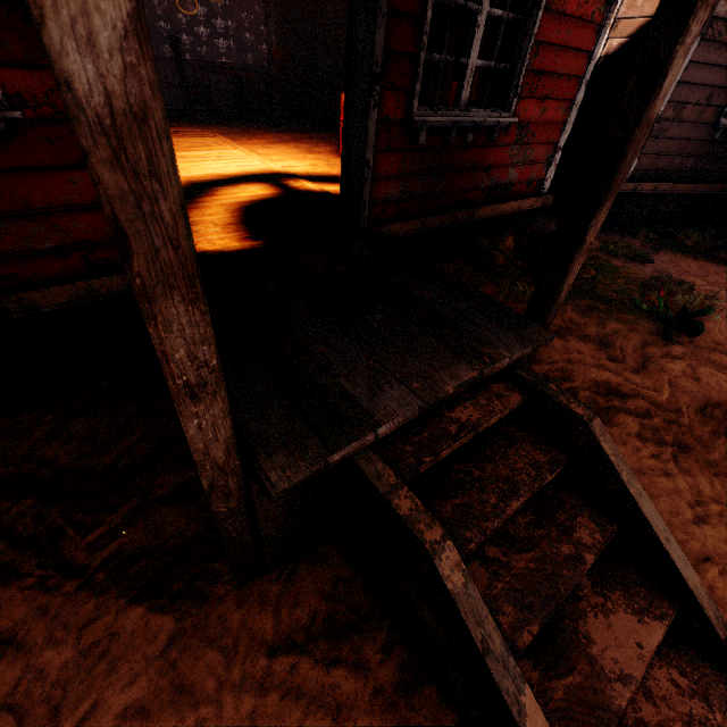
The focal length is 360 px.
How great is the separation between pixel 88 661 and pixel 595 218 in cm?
332

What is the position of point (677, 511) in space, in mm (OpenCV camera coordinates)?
(2056, 970, 2379)

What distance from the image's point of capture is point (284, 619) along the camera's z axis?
5.91 feet

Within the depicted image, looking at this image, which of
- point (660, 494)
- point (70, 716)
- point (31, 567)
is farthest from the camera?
point (660, 494)

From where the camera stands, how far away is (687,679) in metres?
1.70

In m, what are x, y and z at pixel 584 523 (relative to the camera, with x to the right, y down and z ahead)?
(1.16, 0.84, 1.91)

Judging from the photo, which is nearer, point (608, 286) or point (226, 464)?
point (226, 464)

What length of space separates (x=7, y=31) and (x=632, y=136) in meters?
2.90

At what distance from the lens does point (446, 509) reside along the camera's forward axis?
1694mm

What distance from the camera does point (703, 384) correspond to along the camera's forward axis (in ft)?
10.6

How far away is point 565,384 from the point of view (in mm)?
2996

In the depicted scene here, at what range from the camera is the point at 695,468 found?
8.54ft

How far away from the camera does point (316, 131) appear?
7426mm

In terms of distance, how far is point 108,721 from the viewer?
4.90 feet

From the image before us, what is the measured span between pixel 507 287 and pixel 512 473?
8.36 ft

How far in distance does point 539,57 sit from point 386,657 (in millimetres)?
5026

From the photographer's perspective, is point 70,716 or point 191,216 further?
point 191,216

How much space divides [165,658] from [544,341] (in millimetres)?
2598

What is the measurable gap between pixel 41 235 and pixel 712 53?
25.5 feet

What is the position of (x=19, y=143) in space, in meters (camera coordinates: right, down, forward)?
(-1.71, -1.10, 1.81)

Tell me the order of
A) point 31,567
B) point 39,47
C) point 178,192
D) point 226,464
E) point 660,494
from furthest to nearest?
point 660,494 → point 31,567 → point 39,47 → point 226,464 → point 178,192

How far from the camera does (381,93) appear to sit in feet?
9.21

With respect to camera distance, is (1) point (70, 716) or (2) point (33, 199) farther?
(2) point (33, 199)
